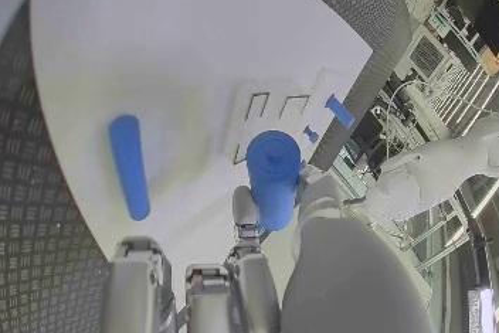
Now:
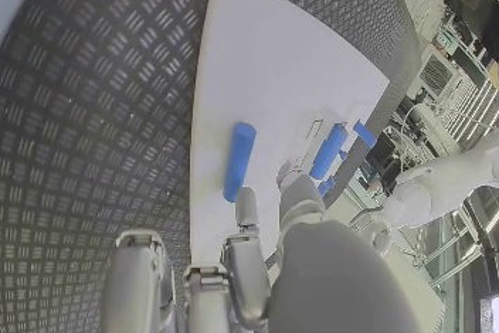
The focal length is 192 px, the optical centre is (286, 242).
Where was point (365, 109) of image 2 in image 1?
[342, 83]
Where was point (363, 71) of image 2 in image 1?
[336, 33]
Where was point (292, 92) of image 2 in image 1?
[216, 60]
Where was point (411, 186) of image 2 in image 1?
[398, 175]
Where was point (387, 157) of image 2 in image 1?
[374, 138]
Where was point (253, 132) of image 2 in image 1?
[139, 130]
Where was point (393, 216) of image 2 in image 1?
[376, 210]
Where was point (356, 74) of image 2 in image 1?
[325, 35]
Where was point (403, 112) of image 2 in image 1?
[390, 91]
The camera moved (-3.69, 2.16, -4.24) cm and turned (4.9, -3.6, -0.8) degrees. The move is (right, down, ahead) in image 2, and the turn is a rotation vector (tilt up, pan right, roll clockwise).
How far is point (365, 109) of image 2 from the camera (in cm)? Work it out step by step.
In image 1: (342, 83)
Lens distortion: too large to triangulate
Estimated depth: about 29.1 cm
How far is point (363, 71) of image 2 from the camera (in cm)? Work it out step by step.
In image 1: (336, 33)
Lens distortion: too large to triangulate
Estimated depth: about 19.4 cm
